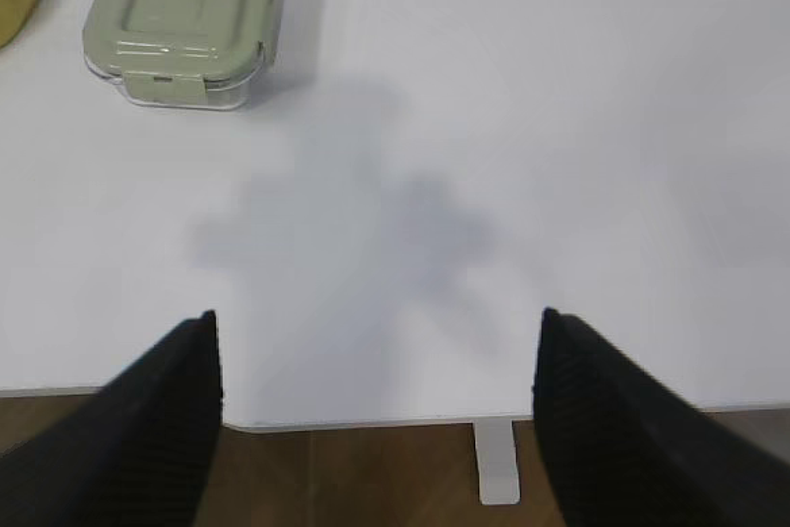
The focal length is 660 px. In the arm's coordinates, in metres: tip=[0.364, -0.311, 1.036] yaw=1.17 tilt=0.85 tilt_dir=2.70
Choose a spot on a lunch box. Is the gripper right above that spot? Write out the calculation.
Lunch box: pixel (188, 10)
Going straight down, the gripper lands at: (334, 507)
Gap right in the picture ≈ -0.096 m
Gap up in the picture ≈ 0.247 m
Picture right, in the arm's axes = (cos(yaw), sin(yaw)) = (cos(1.17), sin(1.17)) = (0.390, 0.921)
Picture up, in the arm's axes = (-sin(yaw), cos(yaw)) = (-0.921, 0.390)
Move = gap right × picture right + gap up × picture up = -0.096 × (0.390, 0.921) + 0.247 × (-0.921, 0.390) = (-0.265, 0.008) m
Goal = tip + move = (0.364, -0.311) + (-0.265, 0.008) = (0.099, -0.303) m
Length of the move = √((-0.265)² + 0.008²) = 0.265 m
Lined up (within 0.02 m)? 0.265 ≥ 0.02, so no
